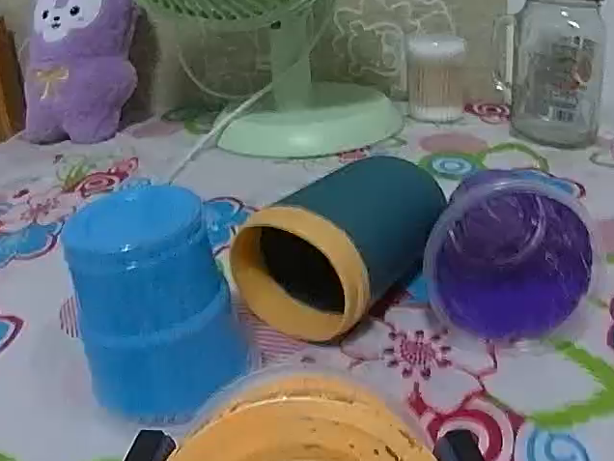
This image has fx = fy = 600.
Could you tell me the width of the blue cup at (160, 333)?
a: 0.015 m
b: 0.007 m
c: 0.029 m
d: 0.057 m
d

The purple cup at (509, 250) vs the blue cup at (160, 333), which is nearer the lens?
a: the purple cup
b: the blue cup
b

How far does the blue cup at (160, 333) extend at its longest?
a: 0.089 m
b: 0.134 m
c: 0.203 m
a

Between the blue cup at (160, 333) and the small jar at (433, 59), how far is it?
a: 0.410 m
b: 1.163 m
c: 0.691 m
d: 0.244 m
a

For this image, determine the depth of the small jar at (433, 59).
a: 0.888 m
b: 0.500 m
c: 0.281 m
b

